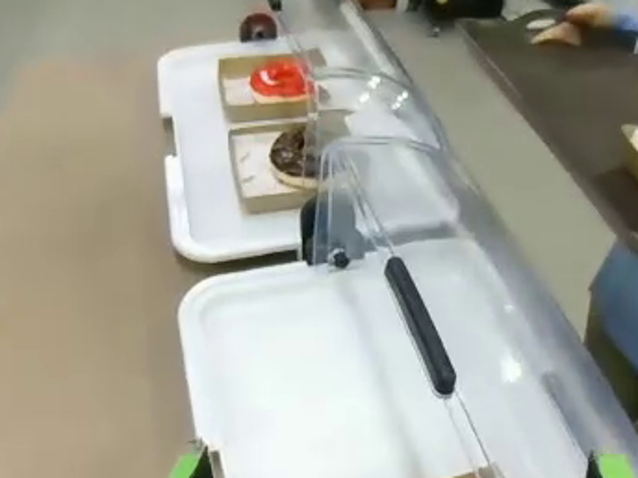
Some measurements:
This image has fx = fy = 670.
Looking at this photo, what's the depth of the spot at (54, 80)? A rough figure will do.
Approx. 0.97 m.
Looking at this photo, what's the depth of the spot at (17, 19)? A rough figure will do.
Approx. 3.19 m.
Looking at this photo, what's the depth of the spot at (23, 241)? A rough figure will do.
Approx. 0.70 m.
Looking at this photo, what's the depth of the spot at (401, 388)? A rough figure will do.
Approx. 0.56 m.
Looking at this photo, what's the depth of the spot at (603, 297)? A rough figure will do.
Approx. 0.85 m.
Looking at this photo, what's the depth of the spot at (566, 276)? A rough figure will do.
Approx. 1.84 m.
